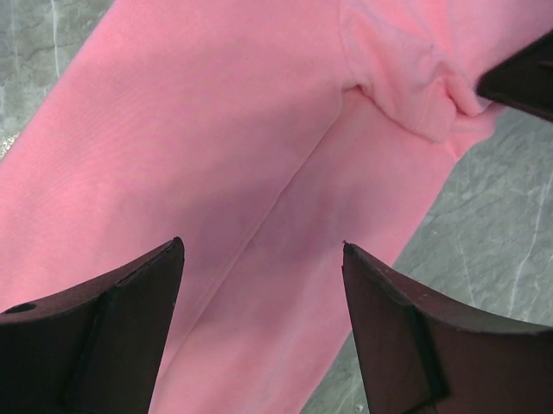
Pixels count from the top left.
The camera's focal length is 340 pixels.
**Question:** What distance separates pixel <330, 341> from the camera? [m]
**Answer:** Pixel <330, 341> sits 0.220 m from the camera.

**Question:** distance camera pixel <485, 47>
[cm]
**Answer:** Along the camera's viewing axis, pixel <485, 47> is 20.2 cm out.

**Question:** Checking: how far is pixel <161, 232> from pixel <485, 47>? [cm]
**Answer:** From pixel <161, 232> to pixel <485, 47> it is 21.7 cm.

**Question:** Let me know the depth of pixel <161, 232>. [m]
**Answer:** In camera coordinates, pixel <161, 232> has a depth of 0.174 m.

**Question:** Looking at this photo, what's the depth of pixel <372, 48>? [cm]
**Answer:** The camera sees pixel <372, 48> at a depth of 18.6 cm.

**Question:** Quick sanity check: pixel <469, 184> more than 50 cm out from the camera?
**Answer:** No

